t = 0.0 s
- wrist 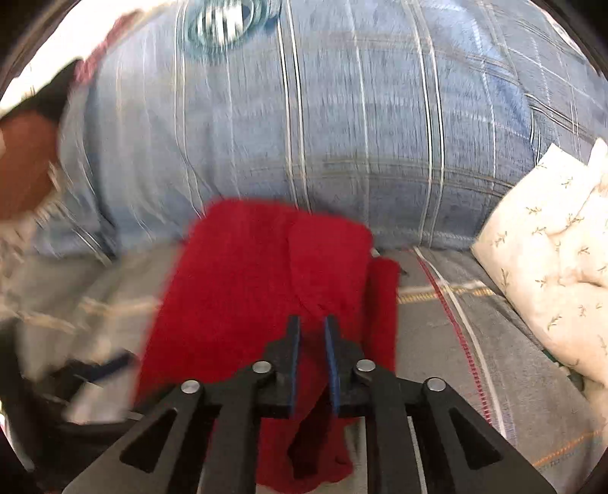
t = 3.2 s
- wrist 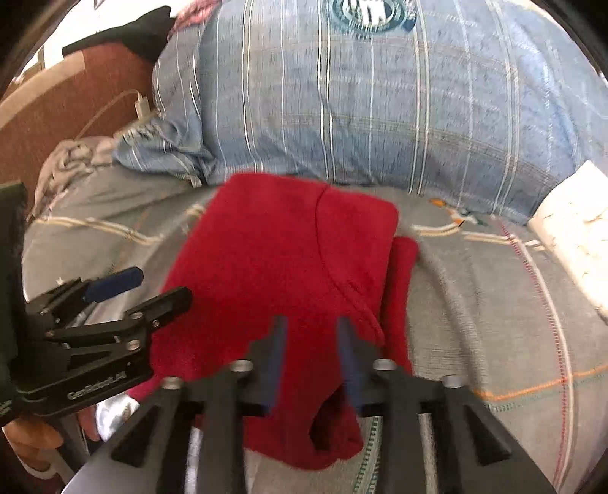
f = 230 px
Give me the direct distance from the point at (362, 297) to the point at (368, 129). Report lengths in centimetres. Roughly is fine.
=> Around 25 centimeters
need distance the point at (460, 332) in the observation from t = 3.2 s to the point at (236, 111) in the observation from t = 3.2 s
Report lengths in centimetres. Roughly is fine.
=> Around 44 centimeters
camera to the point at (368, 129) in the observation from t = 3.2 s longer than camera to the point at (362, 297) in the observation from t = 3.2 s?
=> Yes
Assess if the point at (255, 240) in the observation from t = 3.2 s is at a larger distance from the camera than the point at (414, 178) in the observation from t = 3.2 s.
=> No
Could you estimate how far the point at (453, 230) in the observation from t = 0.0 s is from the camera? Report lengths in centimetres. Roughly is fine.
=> Around 23 centimeters
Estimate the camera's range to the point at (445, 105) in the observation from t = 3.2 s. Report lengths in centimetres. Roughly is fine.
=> Around 23 centimeters
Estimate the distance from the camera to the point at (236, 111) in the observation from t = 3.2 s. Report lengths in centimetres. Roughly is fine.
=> Around 34 centimeters
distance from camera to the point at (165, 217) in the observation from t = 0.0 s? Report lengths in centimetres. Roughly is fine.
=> Around 31 centimeters
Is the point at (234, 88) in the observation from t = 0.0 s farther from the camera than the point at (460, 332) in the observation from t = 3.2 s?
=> Yes
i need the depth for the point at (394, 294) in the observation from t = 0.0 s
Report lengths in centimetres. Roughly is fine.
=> Around 20 centimeters
